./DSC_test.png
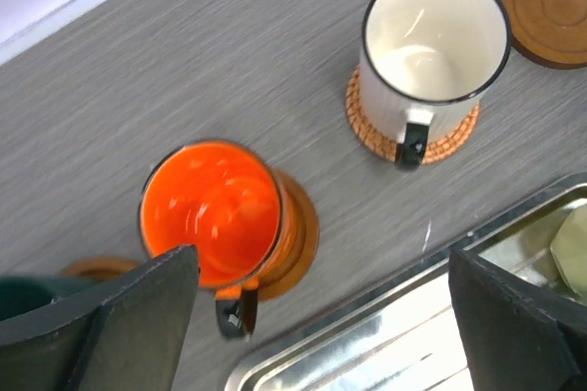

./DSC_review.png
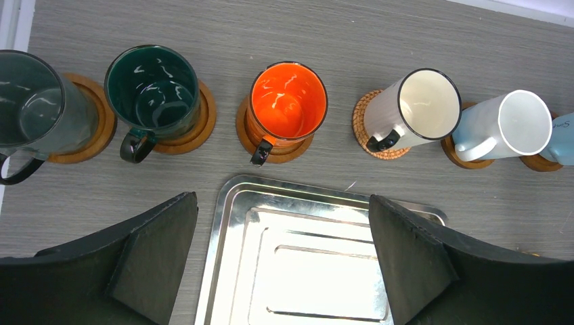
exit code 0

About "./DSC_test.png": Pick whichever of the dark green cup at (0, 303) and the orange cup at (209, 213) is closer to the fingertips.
the orange cup
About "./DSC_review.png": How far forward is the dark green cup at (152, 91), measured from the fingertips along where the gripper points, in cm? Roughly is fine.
21 centimeters
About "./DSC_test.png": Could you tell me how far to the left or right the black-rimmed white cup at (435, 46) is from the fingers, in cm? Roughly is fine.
right: 8 centimeters
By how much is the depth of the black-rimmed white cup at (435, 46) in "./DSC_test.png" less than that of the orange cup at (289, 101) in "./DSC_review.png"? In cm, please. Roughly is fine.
8 centimeters
